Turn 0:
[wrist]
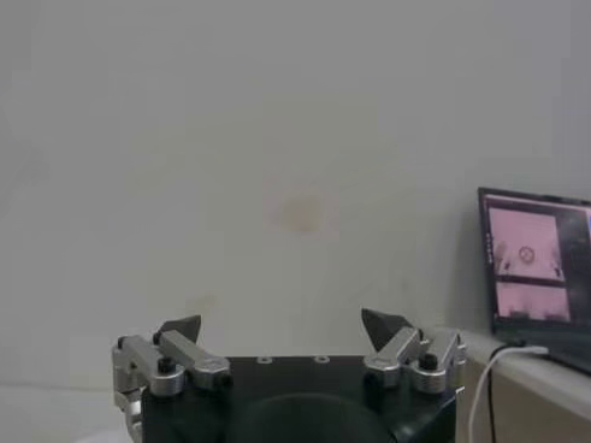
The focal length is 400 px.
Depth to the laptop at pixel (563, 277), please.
75.2 centimeters
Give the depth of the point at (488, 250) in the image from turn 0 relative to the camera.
73.1 centimeters
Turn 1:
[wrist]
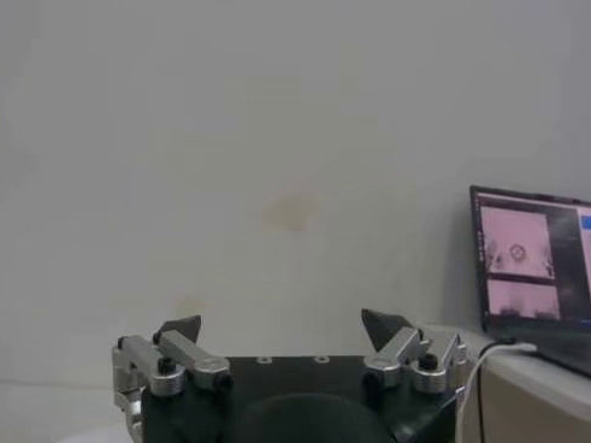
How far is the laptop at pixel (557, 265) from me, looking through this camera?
76.6 centimeters
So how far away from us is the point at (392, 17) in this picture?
77.4 centimeters
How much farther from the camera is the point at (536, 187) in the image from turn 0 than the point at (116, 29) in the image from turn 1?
18.8 centimeters
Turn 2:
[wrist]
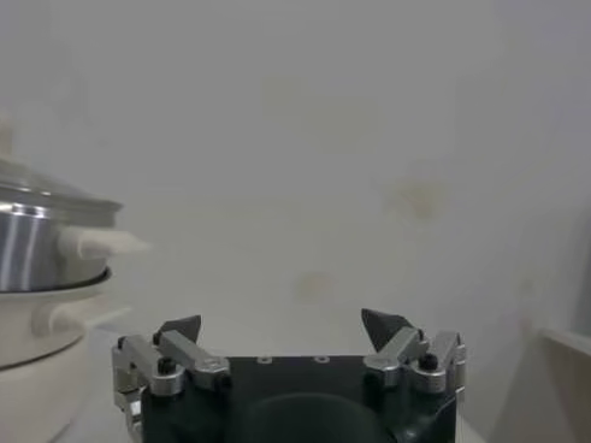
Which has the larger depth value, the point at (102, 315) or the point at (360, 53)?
the point at (360, 53)
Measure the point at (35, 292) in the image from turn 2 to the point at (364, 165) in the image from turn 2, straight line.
54.2 centimeters
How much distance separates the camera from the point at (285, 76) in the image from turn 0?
71.8 centimeters
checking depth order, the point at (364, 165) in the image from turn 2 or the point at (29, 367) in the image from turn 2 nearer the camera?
the point at (29, 367) in the image from turn 2
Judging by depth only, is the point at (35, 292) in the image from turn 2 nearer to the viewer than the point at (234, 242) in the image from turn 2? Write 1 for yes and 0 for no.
1
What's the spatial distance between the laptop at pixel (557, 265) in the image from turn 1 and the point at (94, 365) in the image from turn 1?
84.3 centimeters
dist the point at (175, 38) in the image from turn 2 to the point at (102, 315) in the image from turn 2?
52.9 centimeters
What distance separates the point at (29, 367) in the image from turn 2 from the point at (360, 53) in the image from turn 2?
65.5 centimeters
